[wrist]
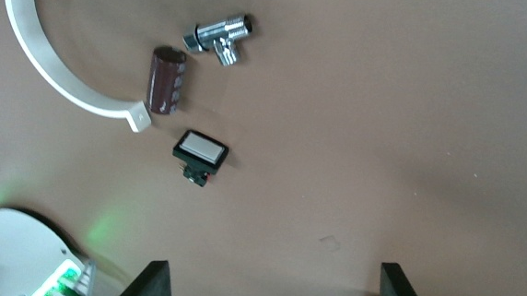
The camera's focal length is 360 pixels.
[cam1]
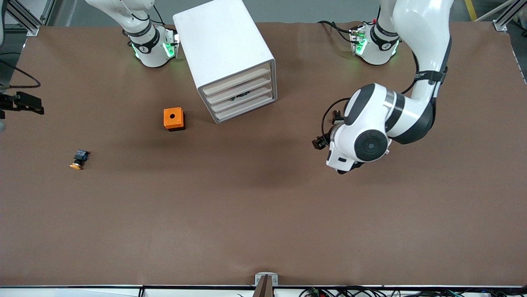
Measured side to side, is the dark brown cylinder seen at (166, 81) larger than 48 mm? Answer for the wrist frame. no
